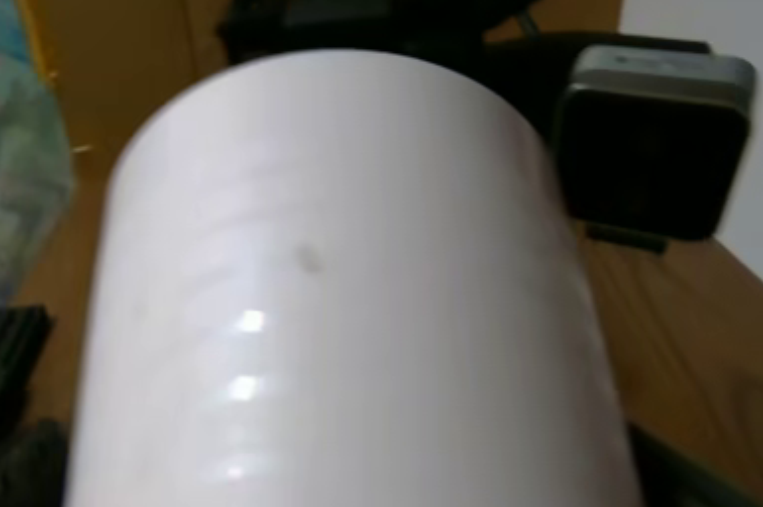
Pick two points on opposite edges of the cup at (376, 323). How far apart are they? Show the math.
Physical size ≈ 7.0 cm
Edge pixels: (90, 323), (597, 323)
Size in the image = 597 - 90 = 507 px
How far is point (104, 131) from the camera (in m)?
0.978
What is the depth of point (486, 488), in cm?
6.3
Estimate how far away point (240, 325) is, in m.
0.072
